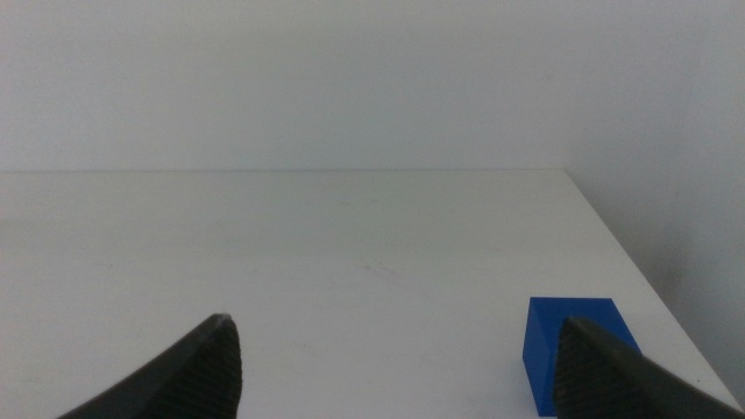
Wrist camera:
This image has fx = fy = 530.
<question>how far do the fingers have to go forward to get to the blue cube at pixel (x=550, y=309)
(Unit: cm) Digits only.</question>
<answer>17.8</answer>
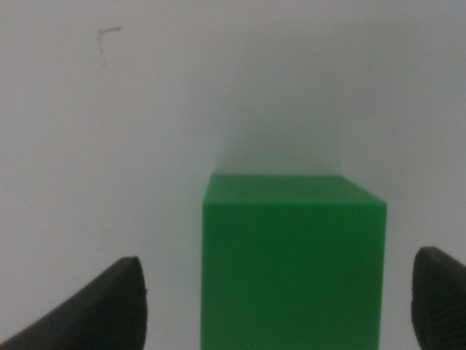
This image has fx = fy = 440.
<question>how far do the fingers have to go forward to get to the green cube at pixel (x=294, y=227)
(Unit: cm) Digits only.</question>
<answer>2.1</answer>
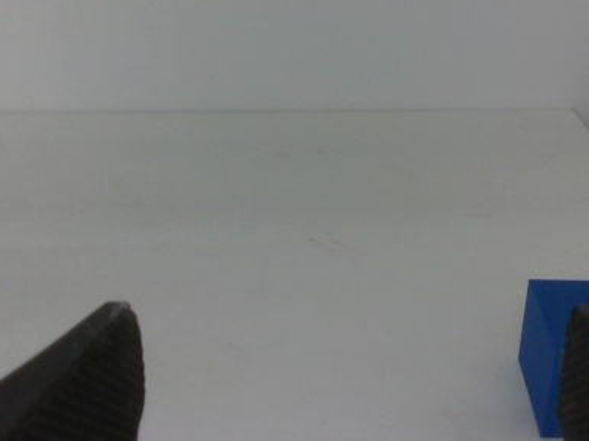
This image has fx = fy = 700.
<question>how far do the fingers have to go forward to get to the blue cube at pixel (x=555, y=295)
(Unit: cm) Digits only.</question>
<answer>17.8</answer>
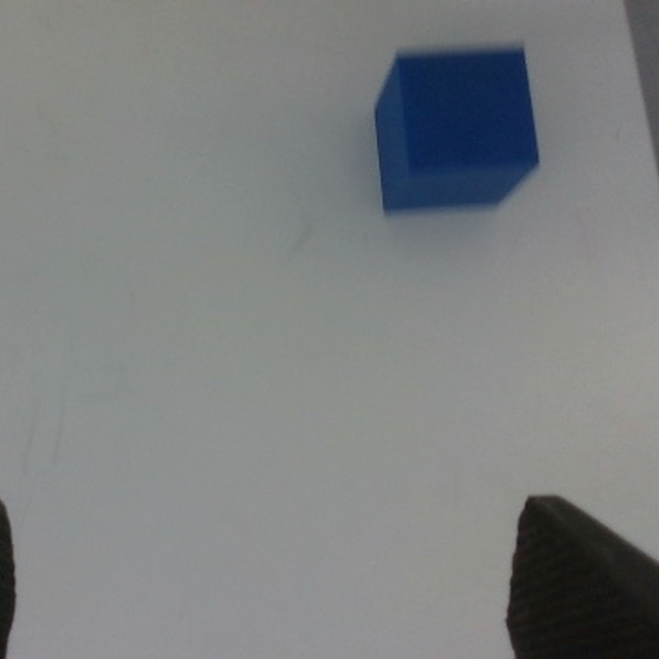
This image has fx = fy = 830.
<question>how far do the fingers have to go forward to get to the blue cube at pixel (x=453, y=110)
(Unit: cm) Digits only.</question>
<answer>21.8</answer>
